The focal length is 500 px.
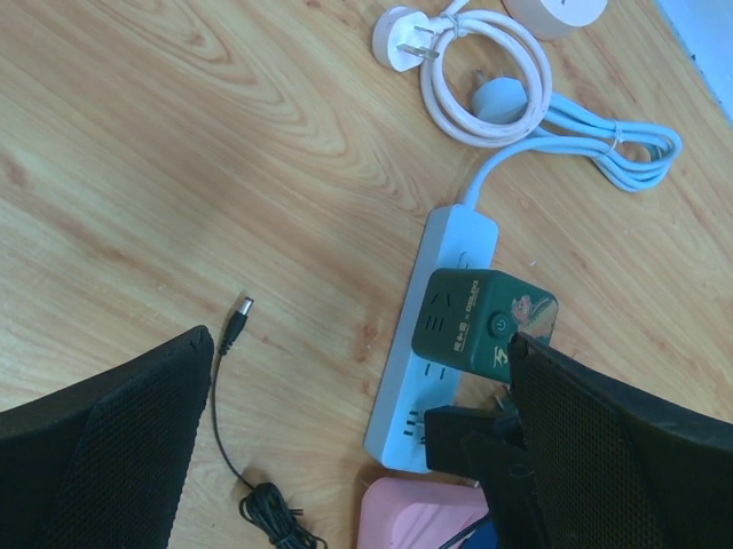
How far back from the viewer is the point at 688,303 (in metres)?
0.513

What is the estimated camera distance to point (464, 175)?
0.360 metres

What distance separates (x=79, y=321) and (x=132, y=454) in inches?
6.71

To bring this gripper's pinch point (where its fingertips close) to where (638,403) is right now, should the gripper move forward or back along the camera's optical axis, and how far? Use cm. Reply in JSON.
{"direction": "back", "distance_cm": 5.7}

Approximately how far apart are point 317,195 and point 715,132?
1.556ft

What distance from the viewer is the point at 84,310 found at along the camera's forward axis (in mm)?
242

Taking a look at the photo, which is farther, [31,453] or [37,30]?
[37,30]

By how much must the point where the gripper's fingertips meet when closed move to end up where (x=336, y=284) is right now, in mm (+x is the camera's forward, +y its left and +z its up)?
(162, 16, 14)

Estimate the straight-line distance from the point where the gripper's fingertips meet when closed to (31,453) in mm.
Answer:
92

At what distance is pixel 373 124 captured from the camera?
1.057 feet

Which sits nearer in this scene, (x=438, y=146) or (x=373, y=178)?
(x=373, y=178)

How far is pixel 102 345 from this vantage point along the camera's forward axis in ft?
0.807

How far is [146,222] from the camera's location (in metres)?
0.255

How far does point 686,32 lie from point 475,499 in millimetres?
499

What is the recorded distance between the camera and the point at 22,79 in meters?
0.227

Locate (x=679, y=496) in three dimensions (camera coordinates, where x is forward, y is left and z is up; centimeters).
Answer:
(7.0, -4.5, -3.2)

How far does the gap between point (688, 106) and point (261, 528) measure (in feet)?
1.801

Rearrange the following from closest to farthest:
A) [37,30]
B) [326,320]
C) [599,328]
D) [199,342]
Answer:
[199,342] < [37,30] < [326,320] < [599,328]

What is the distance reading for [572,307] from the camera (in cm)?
42.2

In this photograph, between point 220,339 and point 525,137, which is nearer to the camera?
point 220,339

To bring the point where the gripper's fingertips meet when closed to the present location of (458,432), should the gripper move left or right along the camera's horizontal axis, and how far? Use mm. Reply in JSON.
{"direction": "right", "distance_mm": 55}

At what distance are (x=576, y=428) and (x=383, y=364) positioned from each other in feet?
0.756

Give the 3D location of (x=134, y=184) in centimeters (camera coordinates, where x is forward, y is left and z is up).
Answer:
(25.2, 12.0, 4.6)

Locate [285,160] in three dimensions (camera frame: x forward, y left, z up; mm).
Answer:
(293, 48, 67)

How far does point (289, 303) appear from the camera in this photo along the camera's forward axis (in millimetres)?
295

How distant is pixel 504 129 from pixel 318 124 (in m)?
0.125

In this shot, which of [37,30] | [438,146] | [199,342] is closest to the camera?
[199,342]
